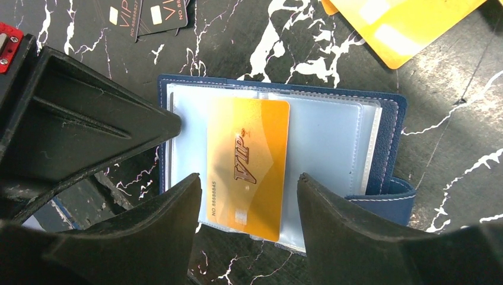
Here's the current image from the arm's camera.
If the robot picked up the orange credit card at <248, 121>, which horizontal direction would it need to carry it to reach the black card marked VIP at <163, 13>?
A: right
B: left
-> B
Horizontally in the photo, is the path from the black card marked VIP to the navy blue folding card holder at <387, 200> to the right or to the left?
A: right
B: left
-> A
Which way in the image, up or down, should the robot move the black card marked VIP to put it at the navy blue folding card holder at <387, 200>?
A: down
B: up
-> A
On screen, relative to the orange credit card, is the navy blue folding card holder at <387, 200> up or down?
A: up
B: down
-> B
